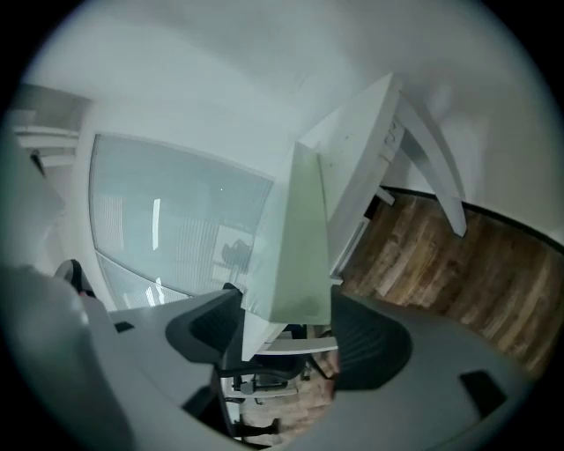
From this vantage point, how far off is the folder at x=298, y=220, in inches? 6.3
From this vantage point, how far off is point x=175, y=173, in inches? 24.9
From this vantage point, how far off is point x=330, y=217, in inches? 6.7
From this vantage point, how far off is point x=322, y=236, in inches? 6.2
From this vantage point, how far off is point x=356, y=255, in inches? 40.4
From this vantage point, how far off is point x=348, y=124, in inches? 7.4
